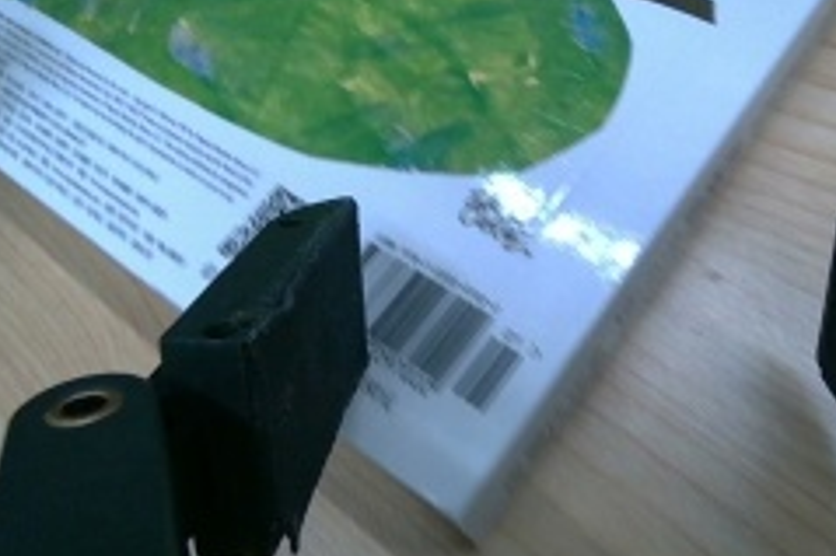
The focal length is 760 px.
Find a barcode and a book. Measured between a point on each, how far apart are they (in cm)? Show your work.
Barcode: at (424, 323), depth ≈ 9.8 cm
Book: at (456, 15), depth ≈ 13.7 cm
Offset across the image ≈ 5.1 cm
Depth offset = 13.7 − 9.8 = 3.9 cm
Distance = √(offset across the image² + depth offset²) = √(5.1² + 3.9²) = 6.4 cm
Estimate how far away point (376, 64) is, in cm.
13.1
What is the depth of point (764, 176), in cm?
13.3
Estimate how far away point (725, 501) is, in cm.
10.6
